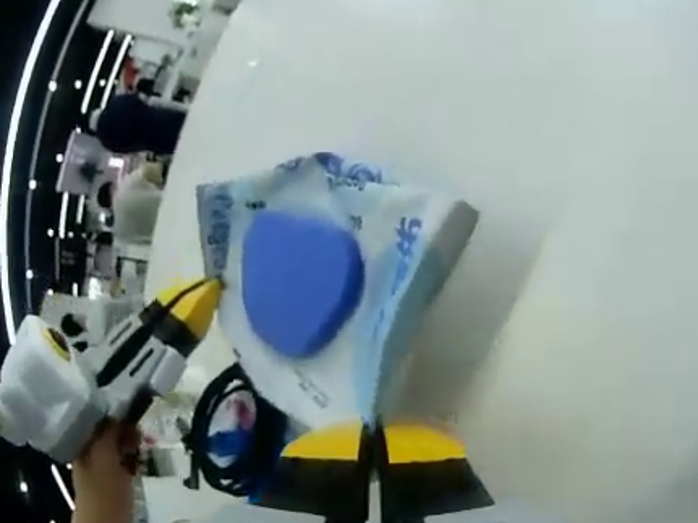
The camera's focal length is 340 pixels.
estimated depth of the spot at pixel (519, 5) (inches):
4.5
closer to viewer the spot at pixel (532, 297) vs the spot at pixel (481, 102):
spot at pixel (532, 297)
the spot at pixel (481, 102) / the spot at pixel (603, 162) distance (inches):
2.4
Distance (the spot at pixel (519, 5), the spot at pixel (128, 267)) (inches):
151.0
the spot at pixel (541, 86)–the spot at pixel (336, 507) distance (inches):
6.1
